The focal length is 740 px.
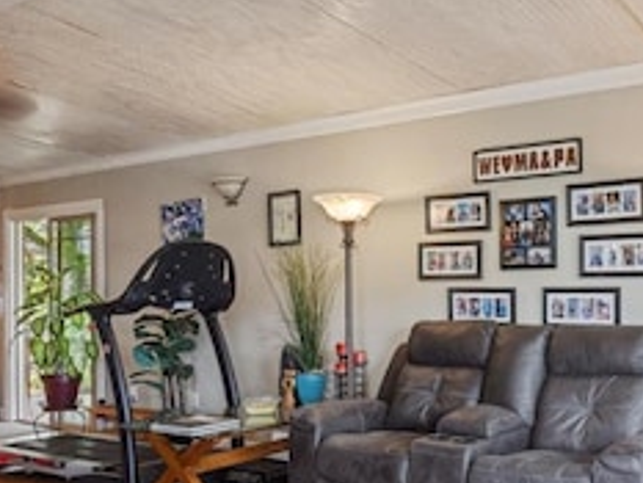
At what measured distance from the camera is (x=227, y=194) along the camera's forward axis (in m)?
6.04

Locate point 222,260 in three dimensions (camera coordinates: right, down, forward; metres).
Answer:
(-0.59, 0.14, 5.04)

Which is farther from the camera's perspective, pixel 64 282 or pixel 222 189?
pixel 64 282

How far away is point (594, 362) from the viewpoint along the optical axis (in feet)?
11.9

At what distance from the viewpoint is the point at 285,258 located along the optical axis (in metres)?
5.70

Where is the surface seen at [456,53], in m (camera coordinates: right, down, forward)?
(0.73, -0.97, 3.90)

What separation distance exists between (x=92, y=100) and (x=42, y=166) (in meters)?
2.75

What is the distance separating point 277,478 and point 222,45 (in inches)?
103

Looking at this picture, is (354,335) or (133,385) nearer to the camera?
(354,335)

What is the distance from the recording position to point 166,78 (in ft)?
15.4

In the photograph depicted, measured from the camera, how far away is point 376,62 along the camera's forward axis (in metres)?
4.15

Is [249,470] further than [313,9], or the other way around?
[249,470]

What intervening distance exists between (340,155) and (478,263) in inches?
54.2

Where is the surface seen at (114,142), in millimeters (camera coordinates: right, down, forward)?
(-1575, -768, 6556)

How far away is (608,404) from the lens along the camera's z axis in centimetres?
346

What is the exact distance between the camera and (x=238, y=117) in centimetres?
552

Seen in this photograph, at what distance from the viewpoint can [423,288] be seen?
15.9 feet

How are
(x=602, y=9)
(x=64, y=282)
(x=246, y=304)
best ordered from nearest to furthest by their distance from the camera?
(x=602, y=9) < (x=246, y=304) < (x=64, y=282)

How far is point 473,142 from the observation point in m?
4.62

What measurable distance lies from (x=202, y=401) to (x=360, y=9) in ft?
12.9

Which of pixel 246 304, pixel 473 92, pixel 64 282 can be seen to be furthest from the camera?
pixel 64 282

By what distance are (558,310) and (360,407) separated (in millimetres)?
1277

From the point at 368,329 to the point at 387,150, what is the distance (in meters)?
1.23
